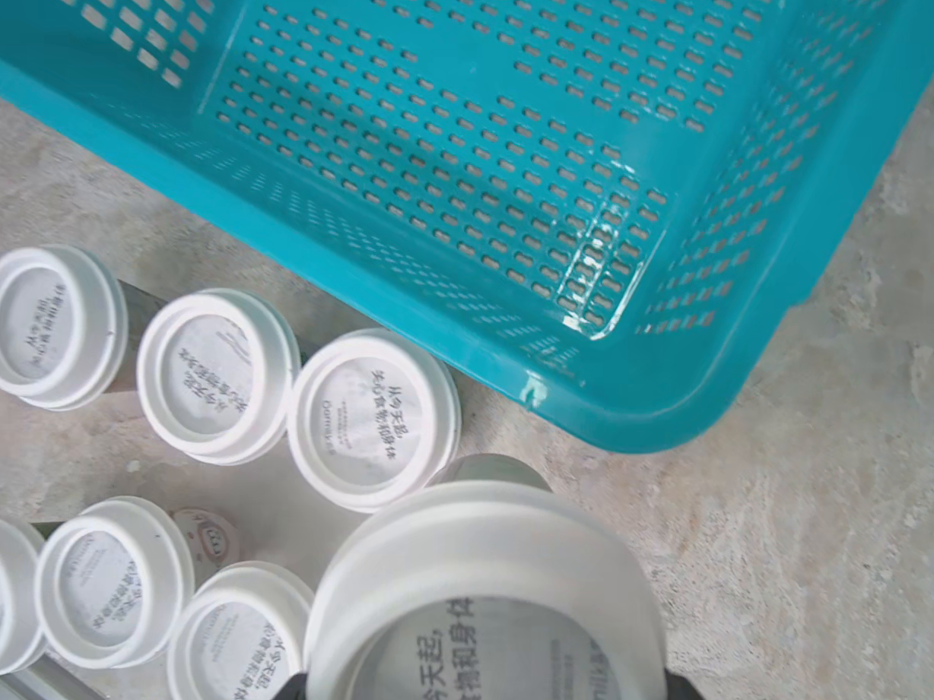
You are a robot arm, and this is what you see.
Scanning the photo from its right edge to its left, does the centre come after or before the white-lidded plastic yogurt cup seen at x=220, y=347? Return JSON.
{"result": "before"}

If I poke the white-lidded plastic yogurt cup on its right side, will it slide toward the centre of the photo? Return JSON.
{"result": "no"}

